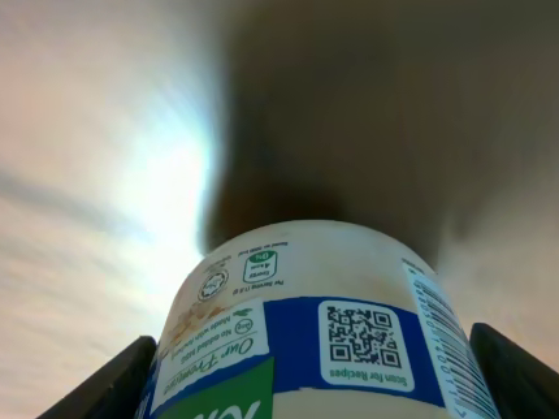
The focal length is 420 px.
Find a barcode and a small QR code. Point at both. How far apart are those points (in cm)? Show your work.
Barcode: pixel (467, 398), depth ≈ 6.4 cm
Small QR code: pixel (360, 328), depth ≈ 6.6 cm
Difference across the image ≈ 1.9 cm
Depth difference = 6.6 - 6.4 = 0.2 cm
Straight-line distance = √(difference across the image² + depth difference²) = √(1.9² + 0.2²) = 1.9 cm
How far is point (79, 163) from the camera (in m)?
0.10
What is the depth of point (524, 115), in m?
0.09
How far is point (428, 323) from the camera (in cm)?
7.3
